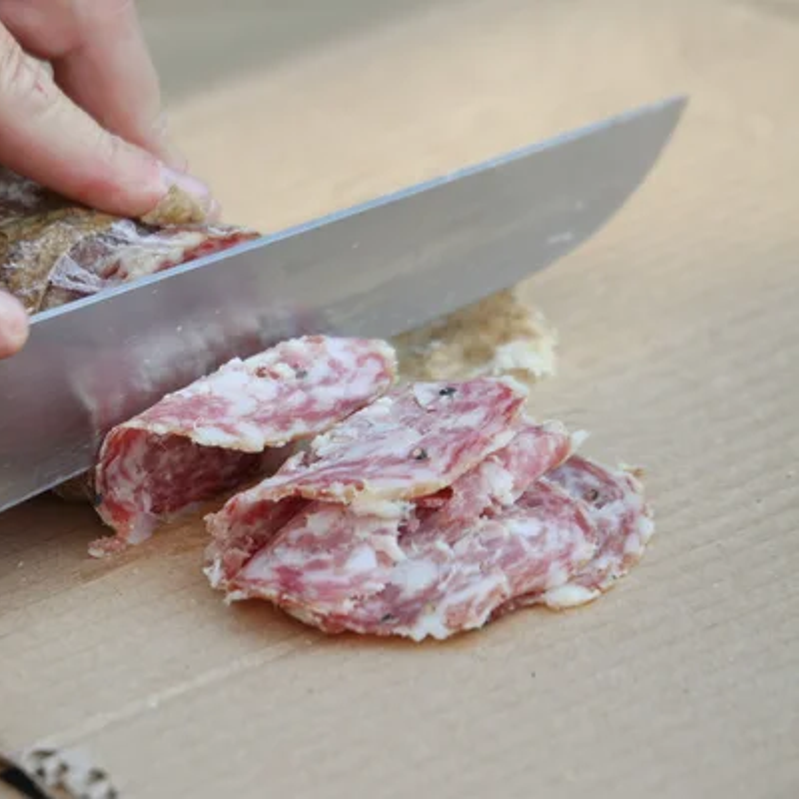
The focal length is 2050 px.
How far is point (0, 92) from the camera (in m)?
0.499
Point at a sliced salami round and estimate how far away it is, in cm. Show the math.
Location: (232, 428)
Opposite edges: (96, 508), (388, 344)
Size in pixels = √((388 - 96)² + (508 - 344)²) = 335 px
Actual size ≈ 8.0 cm
Depth = focal length · actual size / size in pixels = 2050 · 8.0 / 335 = 49.0 cm
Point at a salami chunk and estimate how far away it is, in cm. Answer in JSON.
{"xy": [8, 226], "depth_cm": 51.8}
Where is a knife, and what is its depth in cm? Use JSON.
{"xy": [196, 326], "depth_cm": 49.9}
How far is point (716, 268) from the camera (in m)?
0.592
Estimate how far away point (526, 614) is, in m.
0.458
